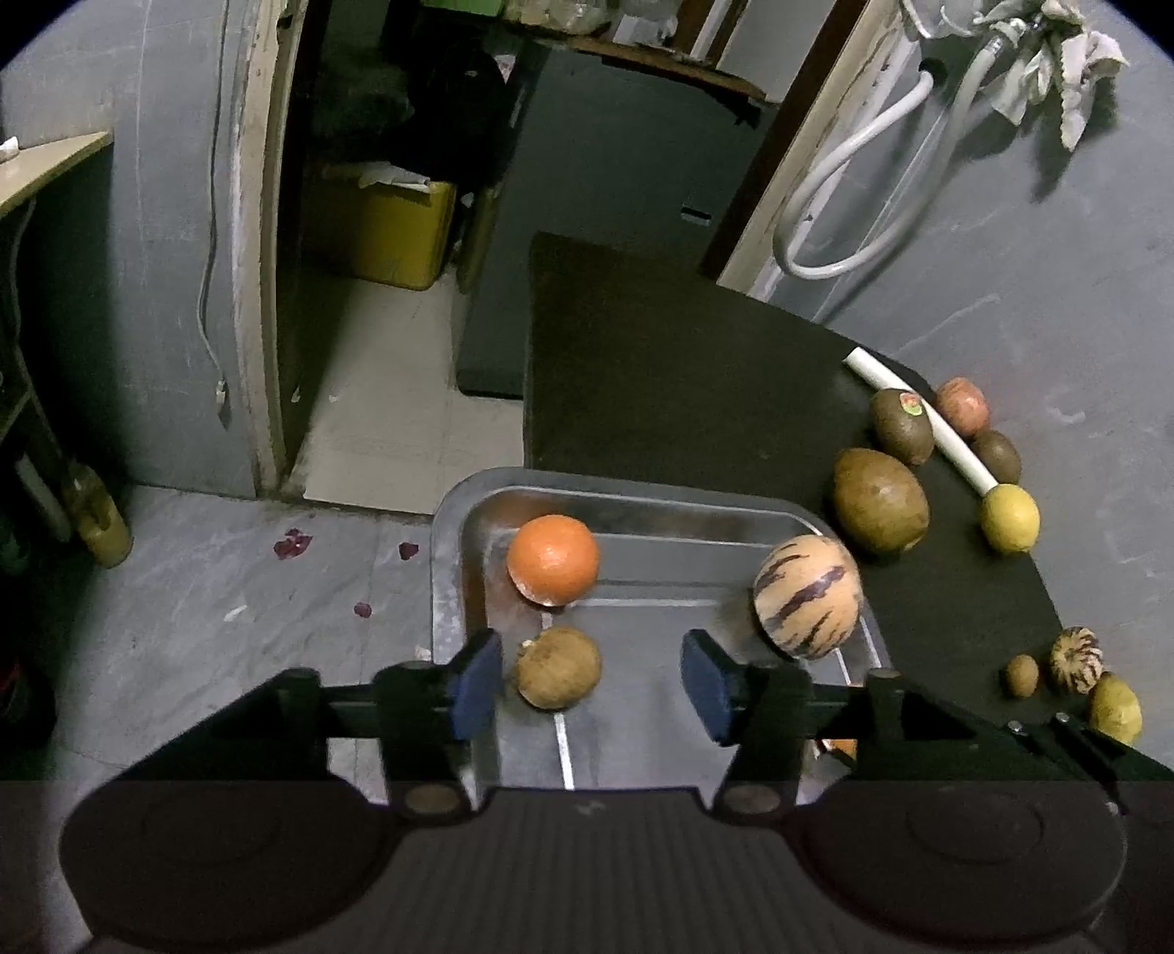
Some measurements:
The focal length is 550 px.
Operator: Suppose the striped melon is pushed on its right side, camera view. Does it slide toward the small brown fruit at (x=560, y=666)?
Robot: yes
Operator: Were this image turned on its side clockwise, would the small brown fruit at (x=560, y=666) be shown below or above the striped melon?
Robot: above
